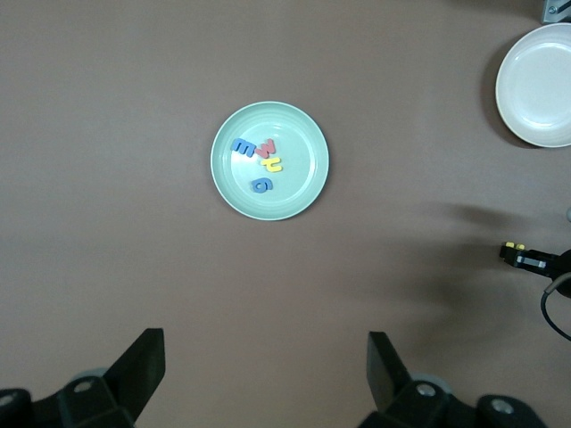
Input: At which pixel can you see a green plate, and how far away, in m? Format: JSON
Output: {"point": [308, 192], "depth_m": 0.60}
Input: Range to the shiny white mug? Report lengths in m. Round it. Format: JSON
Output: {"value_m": null}
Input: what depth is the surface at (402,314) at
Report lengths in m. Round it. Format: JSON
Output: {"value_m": 0.63}
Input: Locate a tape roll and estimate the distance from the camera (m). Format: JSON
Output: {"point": null, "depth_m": null}
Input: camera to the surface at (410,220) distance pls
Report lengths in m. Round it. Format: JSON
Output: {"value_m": 0.61}
